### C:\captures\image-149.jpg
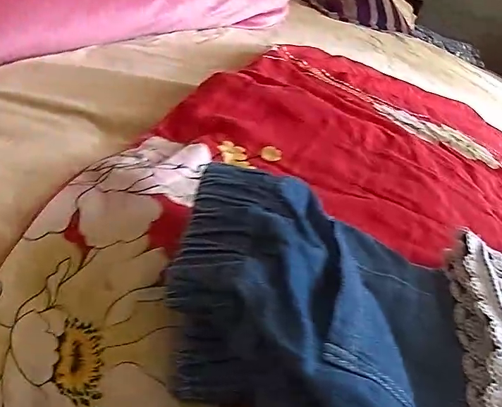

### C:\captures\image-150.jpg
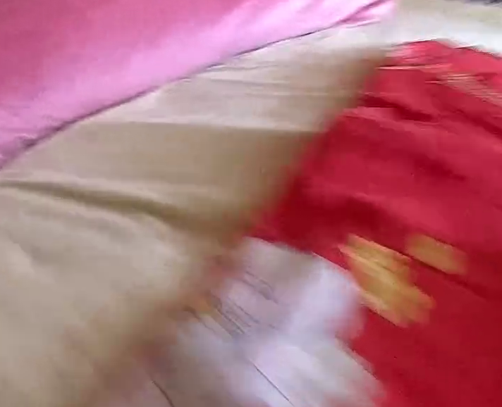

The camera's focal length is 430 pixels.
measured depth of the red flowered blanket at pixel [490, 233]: 232 mm
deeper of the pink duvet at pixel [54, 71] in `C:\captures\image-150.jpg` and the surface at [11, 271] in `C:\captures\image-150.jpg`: the pink duvet at pixel [54, 71] in `C:\captures\image-150.jpg`
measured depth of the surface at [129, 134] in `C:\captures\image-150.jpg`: 372 mm
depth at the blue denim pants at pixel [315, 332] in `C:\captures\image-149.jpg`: 155 mm
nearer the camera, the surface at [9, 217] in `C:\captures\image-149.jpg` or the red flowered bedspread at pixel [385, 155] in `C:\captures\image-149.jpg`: the surface at [9, 217] in `C:\captures\image-149.jpg`
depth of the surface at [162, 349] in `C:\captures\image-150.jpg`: 177 mm
